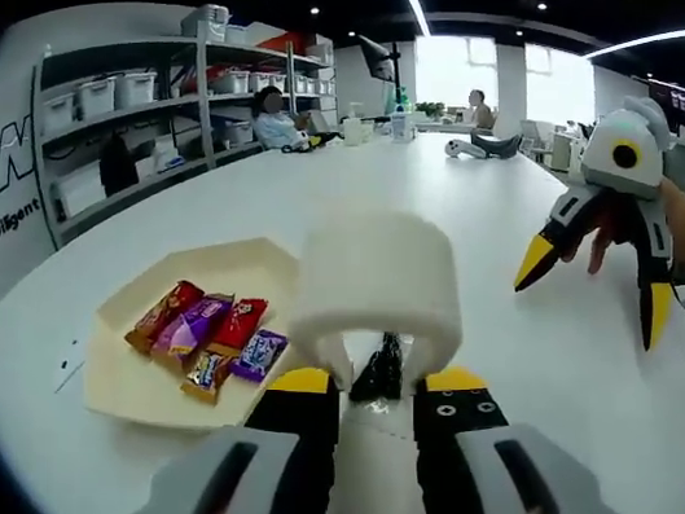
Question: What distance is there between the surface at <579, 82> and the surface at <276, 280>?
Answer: about 6572 mm

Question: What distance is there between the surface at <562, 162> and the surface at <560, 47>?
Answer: about 2627 mm

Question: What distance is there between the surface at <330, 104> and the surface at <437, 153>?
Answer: about 4160 mm

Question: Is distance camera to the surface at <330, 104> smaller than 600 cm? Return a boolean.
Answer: true

